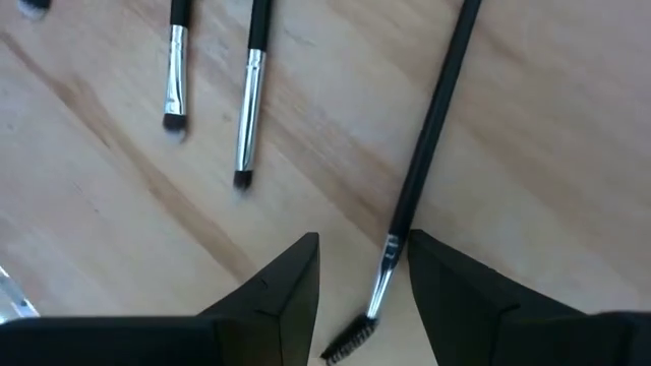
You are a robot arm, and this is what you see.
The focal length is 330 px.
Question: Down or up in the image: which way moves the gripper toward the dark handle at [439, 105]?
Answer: up

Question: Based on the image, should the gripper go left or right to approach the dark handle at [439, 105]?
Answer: right

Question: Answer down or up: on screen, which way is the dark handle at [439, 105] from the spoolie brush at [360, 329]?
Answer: up

